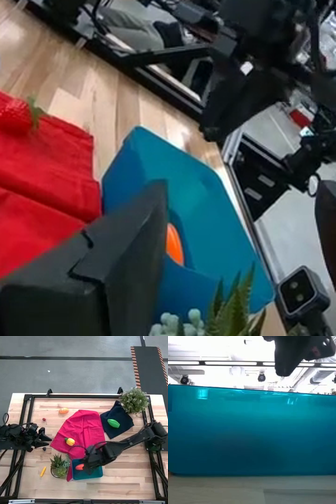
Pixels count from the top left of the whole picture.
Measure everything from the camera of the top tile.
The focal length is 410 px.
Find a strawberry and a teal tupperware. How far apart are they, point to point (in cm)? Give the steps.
Strawberry: pixel (15, 115), depth ~ 38.5 cm
Teal tupperware: pixel (185, 196), depth ~ 48.6 cm
Gap across the image ~ 18.0 cm
Depth gap = 48.6 - 38.5 = 10.1 cm
Distance = sqrt(gap across the image**2 + depth gap**2) = sqrt(18.0**2 + 10.1**2) = 20.6 cm
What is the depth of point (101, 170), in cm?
45.2
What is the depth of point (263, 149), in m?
0.93
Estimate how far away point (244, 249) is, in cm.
39.3
